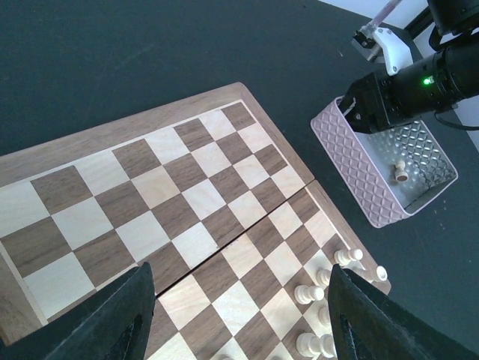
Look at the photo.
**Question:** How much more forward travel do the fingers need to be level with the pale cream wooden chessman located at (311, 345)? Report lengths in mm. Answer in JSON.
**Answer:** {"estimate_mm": 80}

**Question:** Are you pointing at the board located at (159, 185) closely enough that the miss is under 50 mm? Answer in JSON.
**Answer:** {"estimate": false}

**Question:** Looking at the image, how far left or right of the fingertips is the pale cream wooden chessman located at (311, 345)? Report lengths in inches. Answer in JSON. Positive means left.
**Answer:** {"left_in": -2}

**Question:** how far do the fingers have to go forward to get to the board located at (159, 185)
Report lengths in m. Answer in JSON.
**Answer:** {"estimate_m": 0.15}

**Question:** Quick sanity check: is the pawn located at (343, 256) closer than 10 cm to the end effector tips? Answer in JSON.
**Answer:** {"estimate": false}

